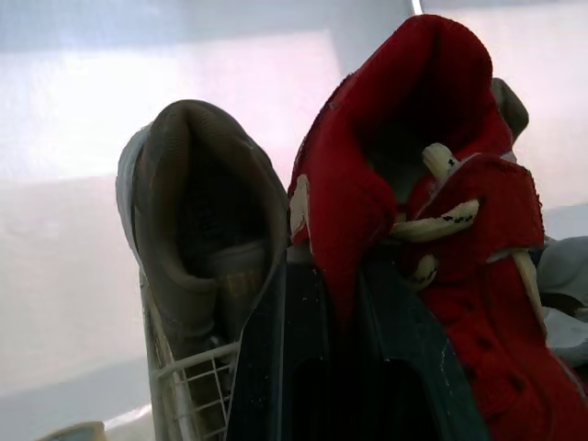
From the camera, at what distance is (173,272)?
15.9cm

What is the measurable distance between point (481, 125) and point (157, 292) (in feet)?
0.476

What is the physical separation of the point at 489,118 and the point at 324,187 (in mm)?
55

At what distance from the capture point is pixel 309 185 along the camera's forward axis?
85mm

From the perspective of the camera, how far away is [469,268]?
0.089 meters

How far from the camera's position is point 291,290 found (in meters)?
0.068

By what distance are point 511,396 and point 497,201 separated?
0.045m

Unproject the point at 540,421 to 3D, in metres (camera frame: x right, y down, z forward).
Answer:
(0.054, 0.045, 0.079)

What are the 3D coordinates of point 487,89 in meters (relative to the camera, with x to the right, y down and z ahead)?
(0.051, -0.034, 0.095)

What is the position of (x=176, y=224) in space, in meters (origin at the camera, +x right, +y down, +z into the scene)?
(-0.055, 0.002, 0.168)

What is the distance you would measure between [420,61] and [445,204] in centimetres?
3.5

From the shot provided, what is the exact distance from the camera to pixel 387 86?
0.280 feet

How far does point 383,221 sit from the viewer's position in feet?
0.245

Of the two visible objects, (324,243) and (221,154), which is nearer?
(324,243)

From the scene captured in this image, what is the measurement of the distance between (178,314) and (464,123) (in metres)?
0.137

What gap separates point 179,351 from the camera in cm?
16.5

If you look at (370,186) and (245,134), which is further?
(245,134)

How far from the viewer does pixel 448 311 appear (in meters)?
0.087

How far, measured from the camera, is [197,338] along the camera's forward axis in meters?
0.167

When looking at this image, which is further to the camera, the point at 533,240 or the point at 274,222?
the point at 274,222
